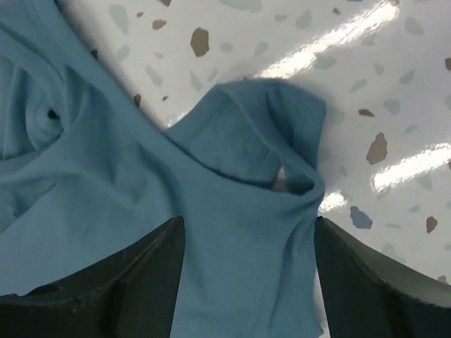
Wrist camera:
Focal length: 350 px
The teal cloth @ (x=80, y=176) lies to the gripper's left.
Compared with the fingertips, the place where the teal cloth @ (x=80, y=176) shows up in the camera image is higher.
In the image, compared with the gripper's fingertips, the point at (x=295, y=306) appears lower.
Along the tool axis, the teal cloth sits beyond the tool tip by 104 mm.
